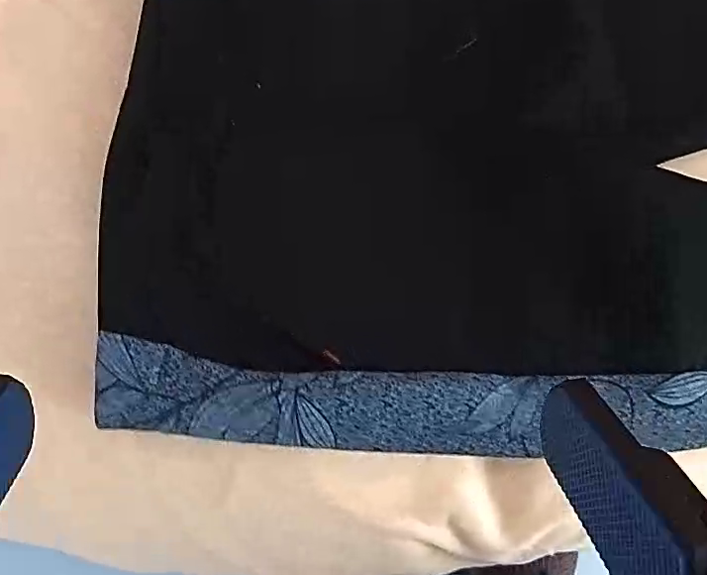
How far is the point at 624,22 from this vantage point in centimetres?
37.9

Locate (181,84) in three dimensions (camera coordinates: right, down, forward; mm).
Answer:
(-106, -125, 353)

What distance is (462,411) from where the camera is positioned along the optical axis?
0.336m

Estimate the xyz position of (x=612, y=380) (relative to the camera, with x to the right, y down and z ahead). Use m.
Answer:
(0.154, 0.058, 0.339)

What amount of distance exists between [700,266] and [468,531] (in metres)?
0.217

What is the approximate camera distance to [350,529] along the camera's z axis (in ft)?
1.172

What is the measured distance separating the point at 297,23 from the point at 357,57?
0.156 feet

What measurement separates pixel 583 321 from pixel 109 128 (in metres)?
0.326

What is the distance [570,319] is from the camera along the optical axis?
34.2cm

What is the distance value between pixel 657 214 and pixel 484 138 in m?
0.120

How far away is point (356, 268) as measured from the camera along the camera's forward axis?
1.123ft

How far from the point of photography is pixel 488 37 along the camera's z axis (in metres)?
0.384

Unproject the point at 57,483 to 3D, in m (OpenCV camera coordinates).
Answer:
(-0.183, 0.131, 0.344)

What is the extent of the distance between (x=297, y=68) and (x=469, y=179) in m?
0.128

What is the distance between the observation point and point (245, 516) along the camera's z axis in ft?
1.152

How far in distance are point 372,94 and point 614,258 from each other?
180 millimetres

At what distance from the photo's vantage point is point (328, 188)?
1.147 feet

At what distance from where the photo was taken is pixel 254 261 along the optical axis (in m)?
0.336
